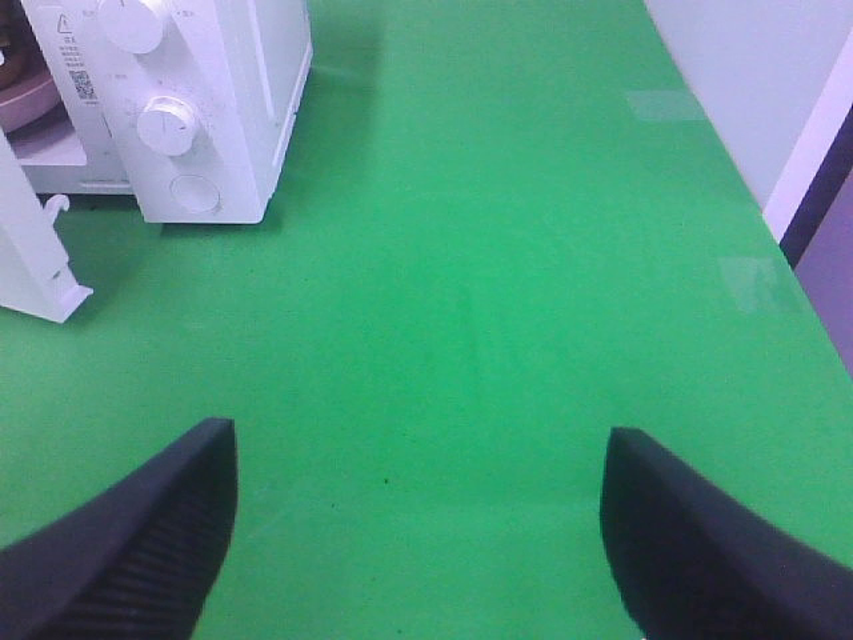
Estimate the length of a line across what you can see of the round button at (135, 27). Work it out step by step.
True size ≈ 3.7 cm
Opposite edges: (100, 27), (164, 27)
Apparent size = 164 − 100 = 64 px
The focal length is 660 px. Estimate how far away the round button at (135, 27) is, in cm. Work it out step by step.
Distance = focal length × true size ÷ apparent size = 660 × 3.7 ÷ 64 = 38.2 cm
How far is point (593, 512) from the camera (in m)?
0.37
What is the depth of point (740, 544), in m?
0.08
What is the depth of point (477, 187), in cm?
57.7
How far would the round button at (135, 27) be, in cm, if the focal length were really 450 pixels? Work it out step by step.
Distance = focal length × true size ÷ apparent size = 450 × 3.7 ÷ 64 = 26.0 cm
